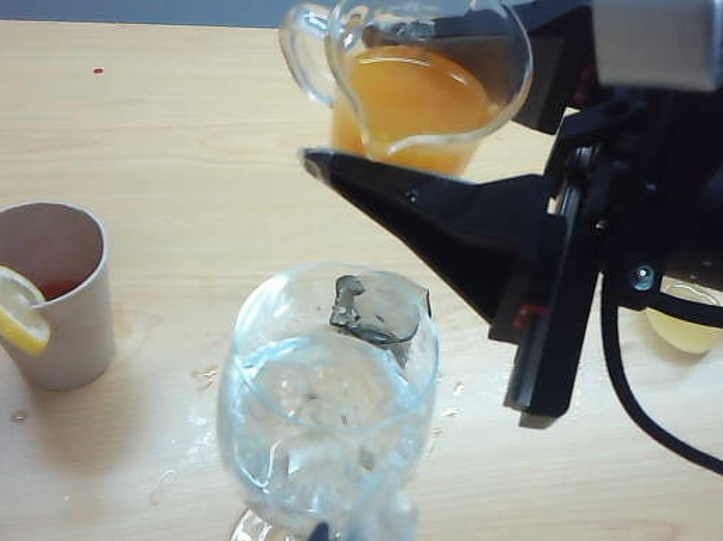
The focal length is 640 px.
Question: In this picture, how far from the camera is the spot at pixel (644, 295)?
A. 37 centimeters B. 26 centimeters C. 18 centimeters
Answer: C

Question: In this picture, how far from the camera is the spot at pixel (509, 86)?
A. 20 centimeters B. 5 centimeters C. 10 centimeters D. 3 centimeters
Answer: A

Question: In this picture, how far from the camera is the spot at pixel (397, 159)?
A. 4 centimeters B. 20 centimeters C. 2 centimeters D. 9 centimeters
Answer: B

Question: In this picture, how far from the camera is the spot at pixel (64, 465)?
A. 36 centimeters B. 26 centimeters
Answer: A

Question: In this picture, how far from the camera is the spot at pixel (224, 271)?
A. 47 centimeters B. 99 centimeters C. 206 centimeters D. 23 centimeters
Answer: A

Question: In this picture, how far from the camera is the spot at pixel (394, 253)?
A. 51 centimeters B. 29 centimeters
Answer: A

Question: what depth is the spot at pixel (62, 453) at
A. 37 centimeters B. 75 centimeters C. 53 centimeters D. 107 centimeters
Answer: A

